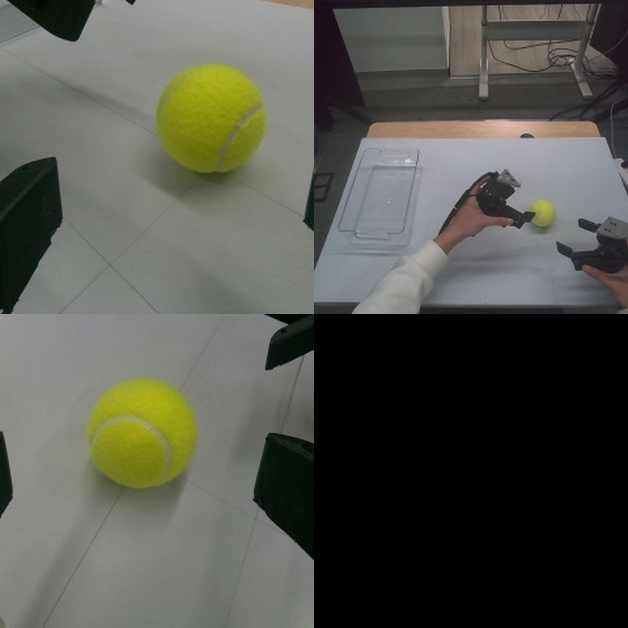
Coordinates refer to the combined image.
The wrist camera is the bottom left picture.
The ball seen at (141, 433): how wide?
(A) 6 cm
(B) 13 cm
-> (A)
